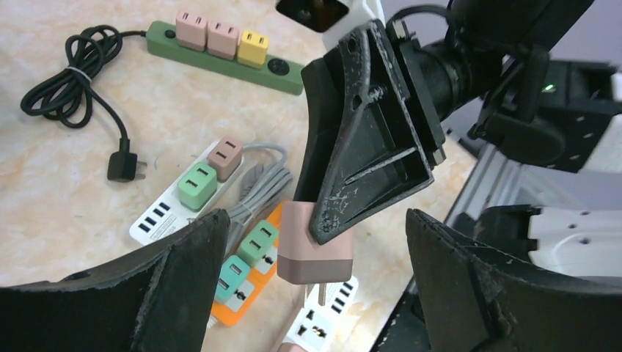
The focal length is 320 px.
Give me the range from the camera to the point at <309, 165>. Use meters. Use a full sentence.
Measured from the camera, the point at <309, 165> is 0.207 m away.
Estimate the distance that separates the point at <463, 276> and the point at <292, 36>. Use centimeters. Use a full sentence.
The distance from the point at <463, 276> to the point at <292, 36> is 60.1 cm.
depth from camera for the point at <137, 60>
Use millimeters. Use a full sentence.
The point at <137, 60> has a depth from the camera of 475 mm.
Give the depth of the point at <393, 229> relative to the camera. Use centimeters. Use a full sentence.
The point at <393, 229> sits 47.6 cm from the camera.
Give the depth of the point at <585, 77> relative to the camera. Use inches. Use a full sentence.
The camera is separated from the point at <585, 77> by 8.7 in.
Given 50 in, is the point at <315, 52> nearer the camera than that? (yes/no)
Yes
